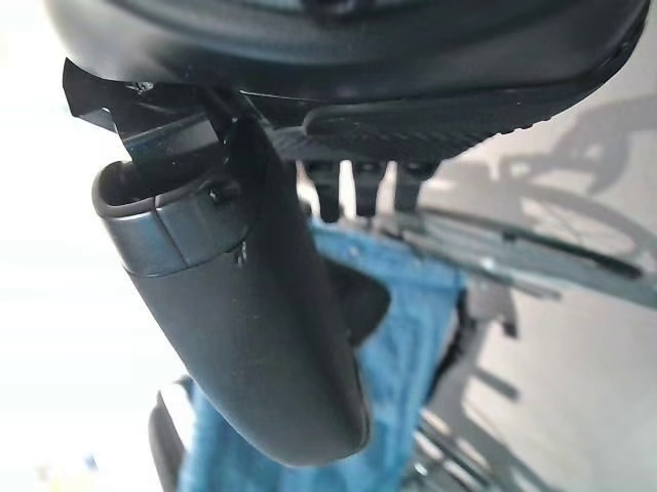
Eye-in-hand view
nearer the camera? the spot at [296, 448] or the spot at [435, 150]
Tell me briefly.
Going with the spot at [435, 150].
Let me check the distance from the spot at [296, 448] to the spot at [275, 339]. A rough figure will do. Answer in a sentence.
I get 45 millimetres.
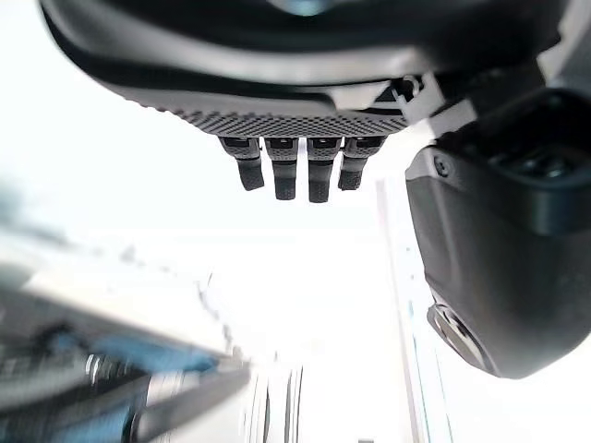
Let me check the distance from the spot at [568, 252] to the spot at [81, 96]. A rough figure will do. Answer in a sentence.
I get 394 millimetres.
